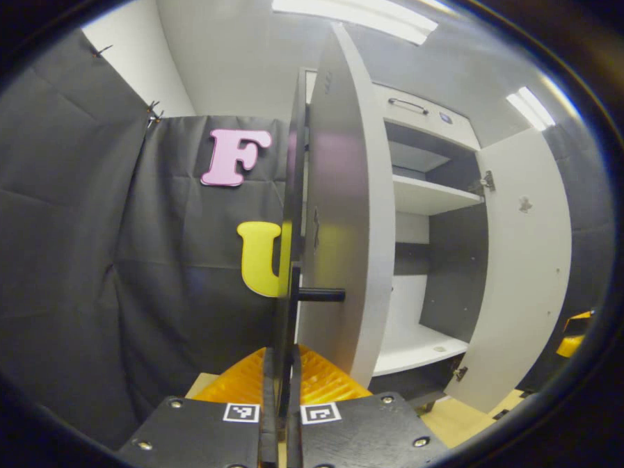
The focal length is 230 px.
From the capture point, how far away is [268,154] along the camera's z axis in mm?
387

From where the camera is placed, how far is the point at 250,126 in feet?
1.282

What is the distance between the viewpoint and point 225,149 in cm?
38.4

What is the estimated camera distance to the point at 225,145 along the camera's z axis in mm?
385
